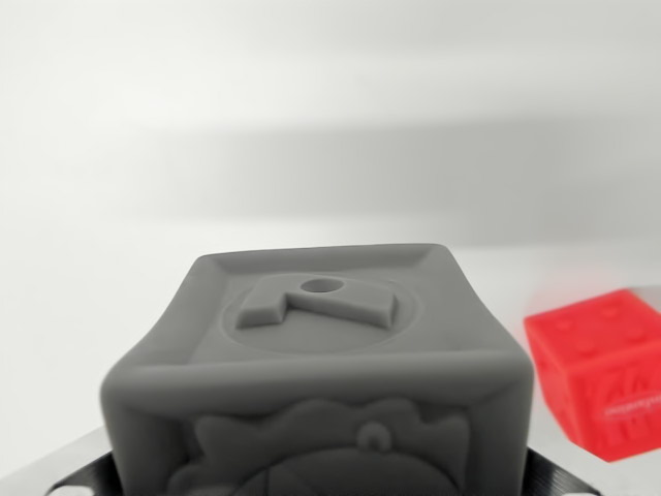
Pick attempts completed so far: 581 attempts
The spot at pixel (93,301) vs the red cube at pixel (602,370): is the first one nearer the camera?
No.

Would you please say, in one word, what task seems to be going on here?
Grasping

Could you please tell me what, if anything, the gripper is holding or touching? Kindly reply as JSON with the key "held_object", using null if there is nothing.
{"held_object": "grey cube"}

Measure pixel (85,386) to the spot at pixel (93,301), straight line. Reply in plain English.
Between pixel (85,386) and the spot at pixel (93,301), the distance is 5.2 cm.

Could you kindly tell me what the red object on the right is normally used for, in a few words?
Children's play and stacking

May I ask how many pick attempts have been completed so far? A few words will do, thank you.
581 attempts

